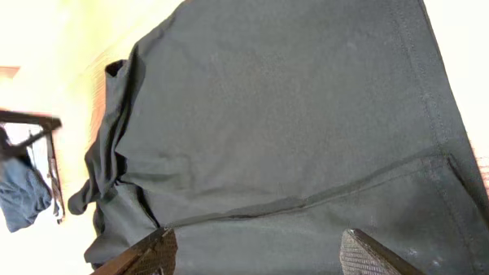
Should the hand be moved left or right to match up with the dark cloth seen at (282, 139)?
right
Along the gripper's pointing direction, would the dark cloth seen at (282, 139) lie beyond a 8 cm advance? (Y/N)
Y
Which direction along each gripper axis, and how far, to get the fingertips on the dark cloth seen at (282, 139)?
right: 2.4 cm, then down: 3.4 cm, then forward: 17.3 cm
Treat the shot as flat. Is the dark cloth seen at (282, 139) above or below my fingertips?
above
